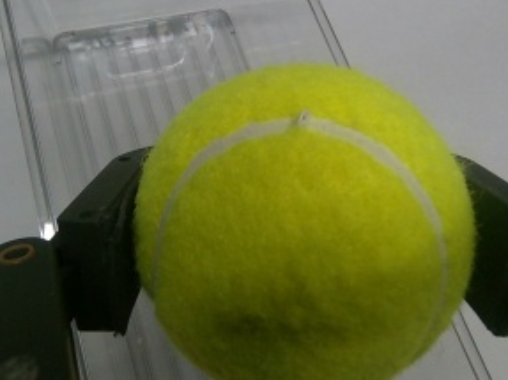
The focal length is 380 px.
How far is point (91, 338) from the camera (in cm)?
15.7
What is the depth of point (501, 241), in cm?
7.6
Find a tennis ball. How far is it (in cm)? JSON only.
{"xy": [307, 225], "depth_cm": 5.9}
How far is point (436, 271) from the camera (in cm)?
6.4
